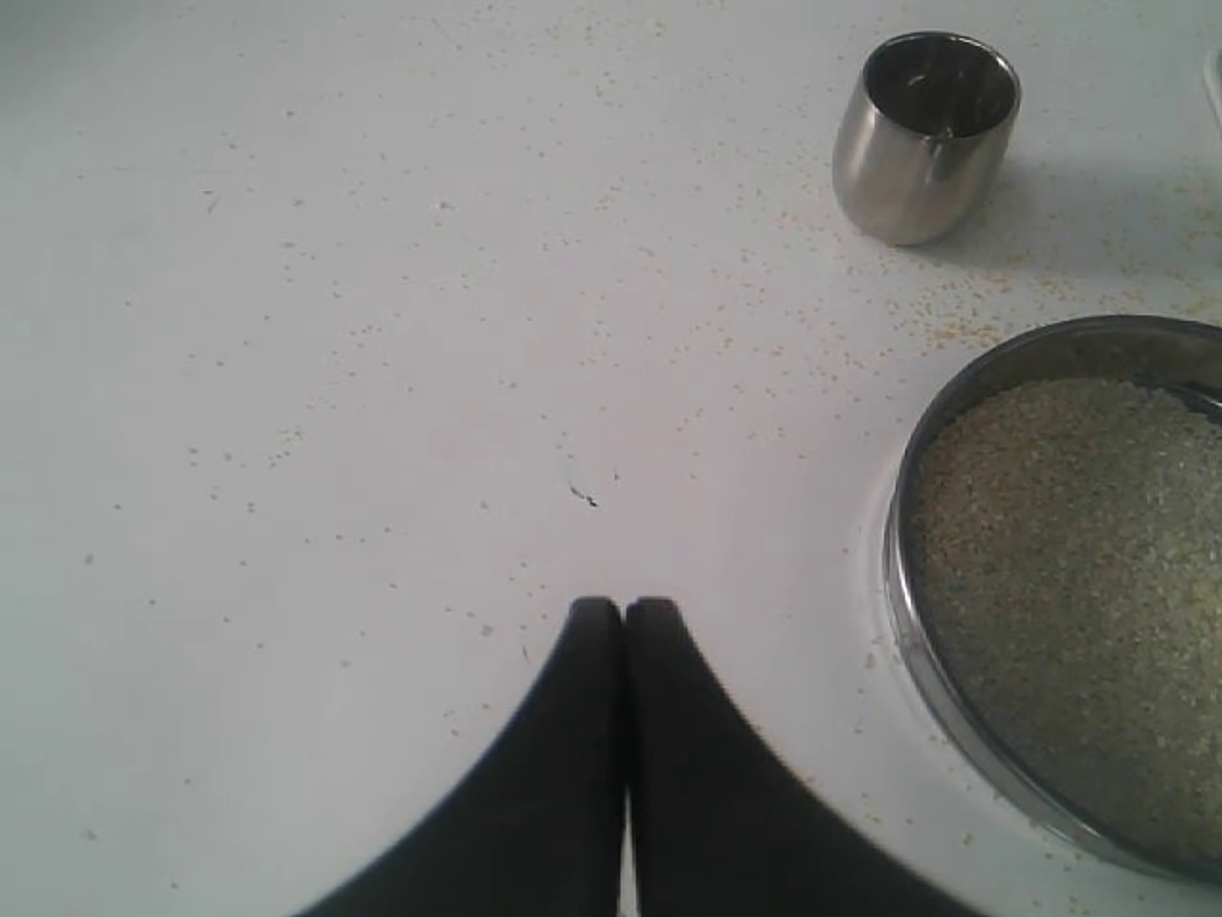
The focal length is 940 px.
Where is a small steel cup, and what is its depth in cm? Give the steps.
Pixel: (936, 100)
Opposite edges: (846, 111), (999, 166)
Apparent size = sqrt((999 - 846)^2 + (166 - 111)^2) = 163 px
True size: about 7.0 cm
Distance from the camera = focal length * true size / apparent size = 940 * 7.0 / 163 = 40.4 cm
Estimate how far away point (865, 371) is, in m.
0.426
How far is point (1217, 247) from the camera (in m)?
0.452
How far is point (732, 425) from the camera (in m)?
0.415
